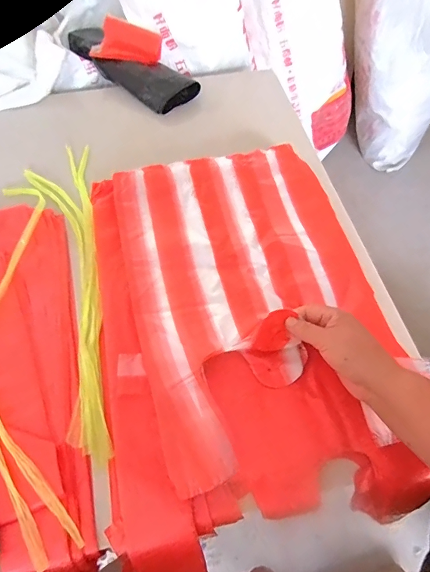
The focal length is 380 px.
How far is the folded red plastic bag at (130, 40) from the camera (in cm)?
78.3
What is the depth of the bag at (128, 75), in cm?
79.8
